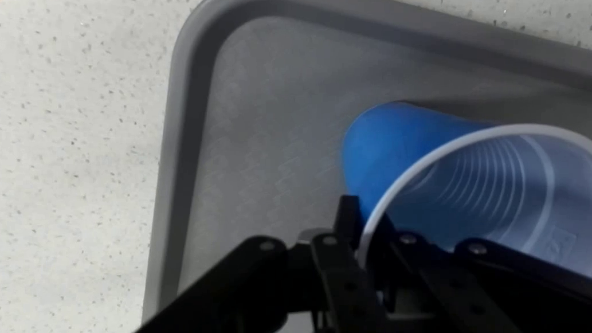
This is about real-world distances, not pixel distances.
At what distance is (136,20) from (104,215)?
0.135 m

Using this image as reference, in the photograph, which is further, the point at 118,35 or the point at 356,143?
the point at 118,35

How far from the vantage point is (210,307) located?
3.77 inches

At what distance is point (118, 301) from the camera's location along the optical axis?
0.316 m

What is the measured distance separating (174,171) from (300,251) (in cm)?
14.6

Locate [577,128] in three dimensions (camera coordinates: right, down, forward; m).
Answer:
(0.160, -0.021, 0.246)

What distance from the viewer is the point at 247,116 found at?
252 mm

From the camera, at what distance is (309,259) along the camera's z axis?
127mm

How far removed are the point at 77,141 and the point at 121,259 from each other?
92mm

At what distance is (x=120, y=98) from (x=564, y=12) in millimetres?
252

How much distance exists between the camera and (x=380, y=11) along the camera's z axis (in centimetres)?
22.1

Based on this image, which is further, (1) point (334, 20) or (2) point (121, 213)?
(2) point (121, 213)

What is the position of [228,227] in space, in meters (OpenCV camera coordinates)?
(-0.046, 0.041, 0.282)

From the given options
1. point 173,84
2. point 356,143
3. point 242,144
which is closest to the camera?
point 356,143

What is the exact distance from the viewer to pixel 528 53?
0.222m

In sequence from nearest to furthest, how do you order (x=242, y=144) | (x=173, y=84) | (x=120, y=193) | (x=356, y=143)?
(x=356, y=143)
(x=173, y=84)
(x=242, y=144)
(x=120, y=193)

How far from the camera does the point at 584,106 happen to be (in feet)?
0.791

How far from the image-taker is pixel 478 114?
24.6 cm

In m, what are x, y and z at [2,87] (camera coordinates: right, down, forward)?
(-0.184, -0.049, 0.256)

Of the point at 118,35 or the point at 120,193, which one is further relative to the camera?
the point at 120,193

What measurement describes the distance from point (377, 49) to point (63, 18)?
180 mm

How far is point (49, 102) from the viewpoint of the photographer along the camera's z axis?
25.8 centimetres

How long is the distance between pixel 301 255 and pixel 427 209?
117 millimetres
